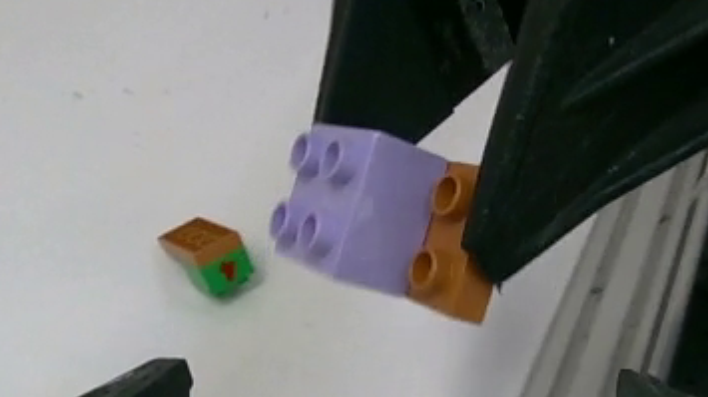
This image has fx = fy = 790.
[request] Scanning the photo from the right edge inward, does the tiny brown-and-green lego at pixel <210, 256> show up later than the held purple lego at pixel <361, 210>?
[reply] yes
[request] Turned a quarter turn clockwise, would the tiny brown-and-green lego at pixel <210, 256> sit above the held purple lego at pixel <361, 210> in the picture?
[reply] yes
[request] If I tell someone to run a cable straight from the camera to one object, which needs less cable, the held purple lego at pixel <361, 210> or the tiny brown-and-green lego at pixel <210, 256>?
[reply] the held purple lego
